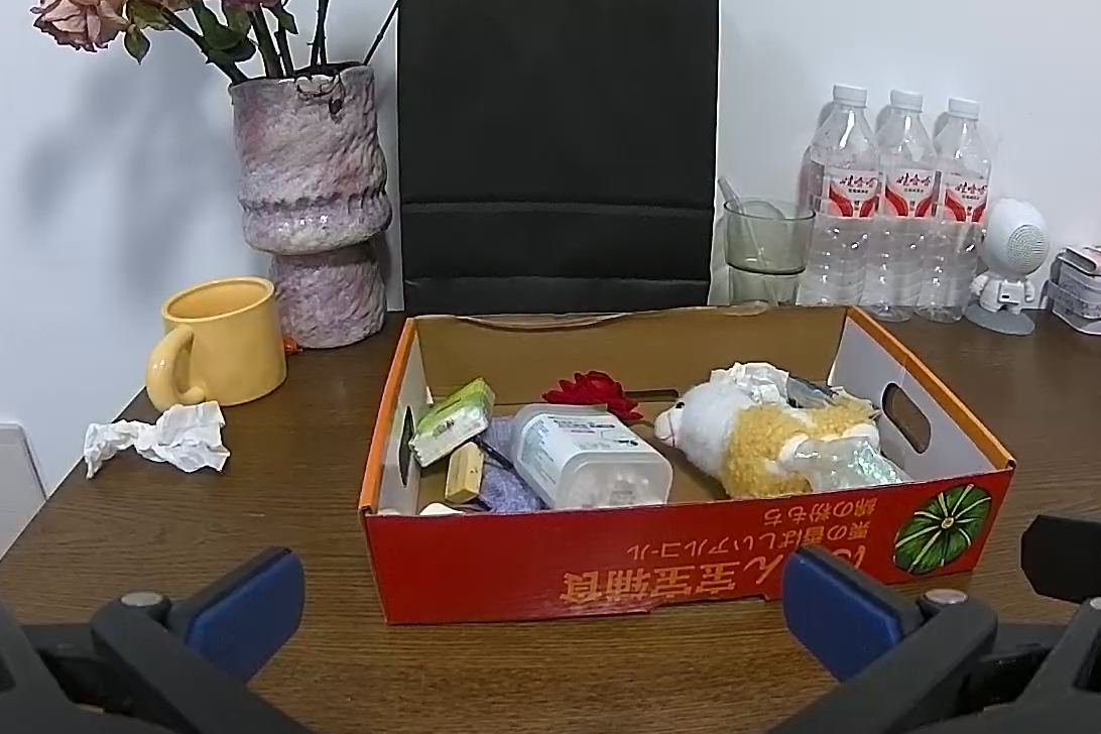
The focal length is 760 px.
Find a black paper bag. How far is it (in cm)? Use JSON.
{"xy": [560, 127], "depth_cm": 57.3}
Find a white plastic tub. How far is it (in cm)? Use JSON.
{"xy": [590, 460], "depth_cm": 38.4}
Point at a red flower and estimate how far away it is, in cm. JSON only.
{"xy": [595, 391], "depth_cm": 46.8}
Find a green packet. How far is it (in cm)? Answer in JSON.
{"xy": [454, 421], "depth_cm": 44.8}
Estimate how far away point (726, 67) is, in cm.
65.3
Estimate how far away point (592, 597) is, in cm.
34.9
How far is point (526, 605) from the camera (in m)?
0.350
